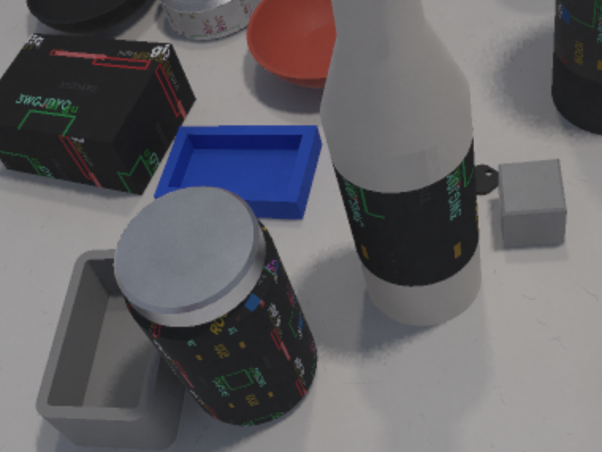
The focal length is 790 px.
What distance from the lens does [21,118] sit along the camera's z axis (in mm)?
517

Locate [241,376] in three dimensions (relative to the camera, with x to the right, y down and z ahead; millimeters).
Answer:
(-28, 70, 366)

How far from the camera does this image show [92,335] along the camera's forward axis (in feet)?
1.49

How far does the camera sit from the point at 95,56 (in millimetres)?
537

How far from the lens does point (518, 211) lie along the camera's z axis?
0.42 m

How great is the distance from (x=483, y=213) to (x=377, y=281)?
0.09m

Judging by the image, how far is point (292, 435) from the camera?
408mm

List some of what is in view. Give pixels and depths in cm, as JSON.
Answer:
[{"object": "jar", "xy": [217, 303], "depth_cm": 32.3}, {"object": "box", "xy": [87, 110], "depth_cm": 50.6}]

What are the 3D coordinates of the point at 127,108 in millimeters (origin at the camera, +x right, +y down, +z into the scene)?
(-111, -75, 498)

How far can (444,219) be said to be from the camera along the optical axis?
36.1 centimetres

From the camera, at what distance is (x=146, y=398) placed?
1.280 feet

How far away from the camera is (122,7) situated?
605mm
